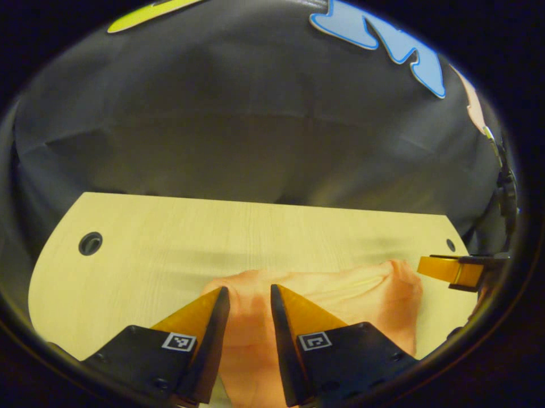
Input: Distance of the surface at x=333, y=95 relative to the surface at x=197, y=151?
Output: 9.6in
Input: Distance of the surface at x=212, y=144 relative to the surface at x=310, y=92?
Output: 7.1in
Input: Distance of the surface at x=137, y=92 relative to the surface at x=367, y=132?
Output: 15.4in
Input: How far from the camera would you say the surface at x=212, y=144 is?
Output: 10.4in
